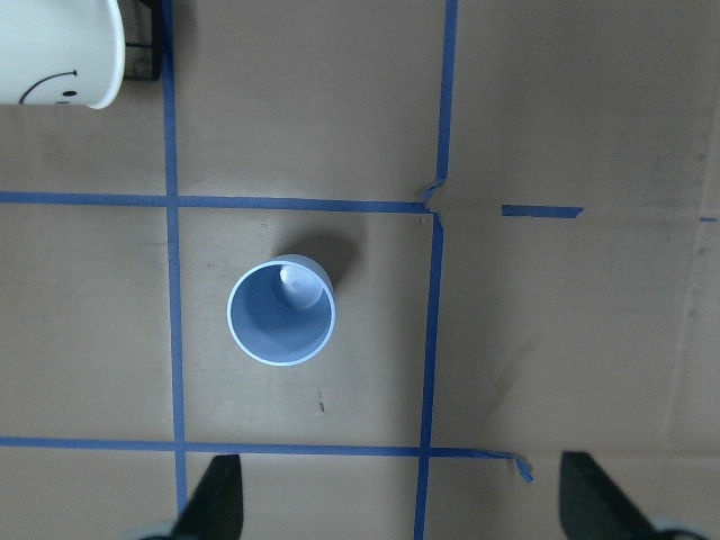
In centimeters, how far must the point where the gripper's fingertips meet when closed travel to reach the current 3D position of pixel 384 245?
32.7

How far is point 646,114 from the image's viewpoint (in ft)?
1.494

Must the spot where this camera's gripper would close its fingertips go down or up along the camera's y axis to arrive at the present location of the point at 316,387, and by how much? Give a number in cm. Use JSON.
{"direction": "down", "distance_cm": 5.6}

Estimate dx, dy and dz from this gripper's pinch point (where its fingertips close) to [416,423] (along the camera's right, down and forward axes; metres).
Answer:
(0.039, 0.093, 0.350)

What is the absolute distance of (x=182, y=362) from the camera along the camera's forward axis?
19.59 inches

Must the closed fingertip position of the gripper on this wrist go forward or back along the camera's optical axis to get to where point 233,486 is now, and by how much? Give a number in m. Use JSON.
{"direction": "back", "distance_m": 0.025}

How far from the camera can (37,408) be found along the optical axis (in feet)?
1.655

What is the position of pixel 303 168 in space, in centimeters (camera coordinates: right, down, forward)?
(-5.5, -9.0, 46.3)

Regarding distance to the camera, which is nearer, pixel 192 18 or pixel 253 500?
pixel 192 18

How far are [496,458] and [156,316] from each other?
0.358 m

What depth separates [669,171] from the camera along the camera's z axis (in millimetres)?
465

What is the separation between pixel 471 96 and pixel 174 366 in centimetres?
37.0

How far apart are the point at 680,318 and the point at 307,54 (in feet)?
1.375

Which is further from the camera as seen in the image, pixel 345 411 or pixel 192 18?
pixel 345 411

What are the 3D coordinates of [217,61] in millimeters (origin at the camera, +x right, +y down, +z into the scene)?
(-126, -178, 445)

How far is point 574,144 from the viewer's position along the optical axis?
1.510ft

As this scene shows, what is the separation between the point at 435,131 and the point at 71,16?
11.11 inches

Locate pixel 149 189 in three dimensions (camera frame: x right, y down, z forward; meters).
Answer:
(-0.193, -0.071, 0.465)

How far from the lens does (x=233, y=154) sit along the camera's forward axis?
1.510 feet

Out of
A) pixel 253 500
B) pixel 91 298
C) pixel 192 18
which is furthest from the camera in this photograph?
pixel 253 500

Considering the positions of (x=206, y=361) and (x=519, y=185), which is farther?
(x=206, y=361)

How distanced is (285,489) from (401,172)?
334mm

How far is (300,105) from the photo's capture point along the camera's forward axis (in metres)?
0.452

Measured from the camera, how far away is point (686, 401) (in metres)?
0.507

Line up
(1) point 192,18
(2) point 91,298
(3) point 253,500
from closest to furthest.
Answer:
1. (1) point 192,18
2. (2) point 91,298
3. (3) point 253,500

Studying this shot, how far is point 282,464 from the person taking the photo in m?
0.518

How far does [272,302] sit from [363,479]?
20.4 centimetres
